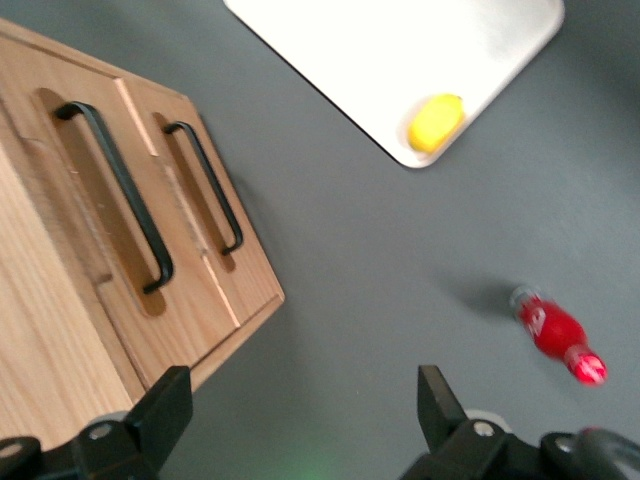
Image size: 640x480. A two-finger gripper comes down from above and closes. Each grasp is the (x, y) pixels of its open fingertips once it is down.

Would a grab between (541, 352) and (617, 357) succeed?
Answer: Yes

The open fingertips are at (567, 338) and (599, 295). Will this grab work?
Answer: No

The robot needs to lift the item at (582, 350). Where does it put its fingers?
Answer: [[553, 368], [596, 338]]

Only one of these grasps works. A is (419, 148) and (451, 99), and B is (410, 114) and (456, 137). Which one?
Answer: B

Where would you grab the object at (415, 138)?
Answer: [[415, 105], [454, 143]]

